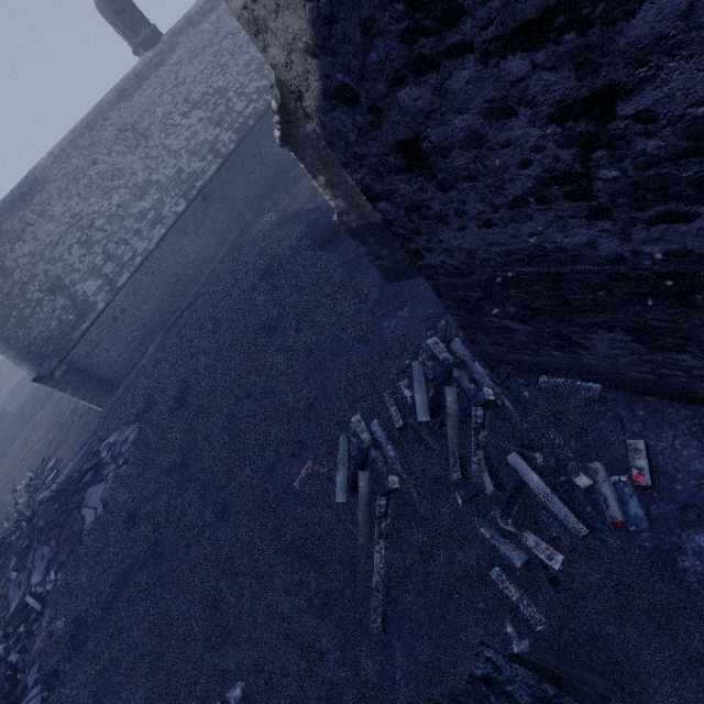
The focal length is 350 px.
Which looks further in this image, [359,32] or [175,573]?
[175,573]

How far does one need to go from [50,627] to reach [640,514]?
14452mm

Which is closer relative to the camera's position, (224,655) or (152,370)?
(224,655)

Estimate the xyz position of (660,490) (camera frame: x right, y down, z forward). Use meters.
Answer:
(3.38, 1.51, 3.86)

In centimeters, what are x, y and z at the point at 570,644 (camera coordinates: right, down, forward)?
(212, 284, 342)

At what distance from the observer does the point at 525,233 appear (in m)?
3.06

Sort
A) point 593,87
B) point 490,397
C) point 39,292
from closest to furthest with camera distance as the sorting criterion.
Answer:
point 593,87 → point 490,397 → point 39,292

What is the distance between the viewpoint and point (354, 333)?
8.43 m

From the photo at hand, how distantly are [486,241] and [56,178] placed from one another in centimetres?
2618

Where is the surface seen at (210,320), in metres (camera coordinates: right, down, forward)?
(-6.06, -1.34, 15.09)

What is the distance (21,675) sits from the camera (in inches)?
362

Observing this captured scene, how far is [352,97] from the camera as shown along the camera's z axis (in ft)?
9.11

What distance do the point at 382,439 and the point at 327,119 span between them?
4579mm

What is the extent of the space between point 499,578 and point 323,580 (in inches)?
108

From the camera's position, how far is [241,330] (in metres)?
12.1

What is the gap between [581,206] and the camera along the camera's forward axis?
2.56 meters

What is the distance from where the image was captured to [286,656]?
16.4ft

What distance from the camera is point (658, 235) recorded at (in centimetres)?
246

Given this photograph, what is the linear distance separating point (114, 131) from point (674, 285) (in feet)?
90.9

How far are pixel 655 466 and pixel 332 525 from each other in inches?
180

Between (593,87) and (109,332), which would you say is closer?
(593,87)

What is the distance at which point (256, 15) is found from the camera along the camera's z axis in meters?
2.60

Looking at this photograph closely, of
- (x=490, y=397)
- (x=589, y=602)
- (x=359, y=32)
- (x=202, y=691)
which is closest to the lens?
(x=359, y=32)
